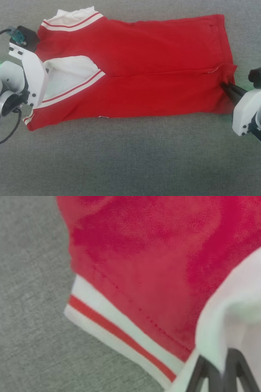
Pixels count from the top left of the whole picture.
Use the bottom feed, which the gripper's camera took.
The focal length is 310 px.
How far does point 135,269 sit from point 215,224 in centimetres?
4.2

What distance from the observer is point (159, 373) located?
14.1 cm

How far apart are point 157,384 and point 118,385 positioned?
0.066 feet

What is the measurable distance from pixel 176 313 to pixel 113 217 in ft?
0.18

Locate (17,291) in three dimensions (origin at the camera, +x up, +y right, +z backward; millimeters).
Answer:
(1, -57, -187)

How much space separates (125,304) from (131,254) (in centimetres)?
2.3

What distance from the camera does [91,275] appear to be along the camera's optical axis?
154mm

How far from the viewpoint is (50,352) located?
0.574 ft

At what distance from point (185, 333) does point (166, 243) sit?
0.04 meters

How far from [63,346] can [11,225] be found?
0.07 meters

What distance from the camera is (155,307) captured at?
141mm

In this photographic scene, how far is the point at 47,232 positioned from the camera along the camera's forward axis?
0.18 metres

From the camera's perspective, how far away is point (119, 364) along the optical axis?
6.17 inches

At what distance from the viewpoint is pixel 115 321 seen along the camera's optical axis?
5.87 inches

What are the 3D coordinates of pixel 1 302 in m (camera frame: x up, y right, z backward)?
(-0.005, -0.066, -0.189)

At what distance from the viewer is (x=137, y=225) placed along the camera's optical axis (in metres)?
0.15

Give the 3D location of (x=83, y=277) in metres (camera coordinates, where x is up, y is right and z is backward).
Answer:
(0.007, -0.020, -0.155)

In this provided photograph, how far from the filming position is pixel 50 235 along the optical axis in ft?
0.60
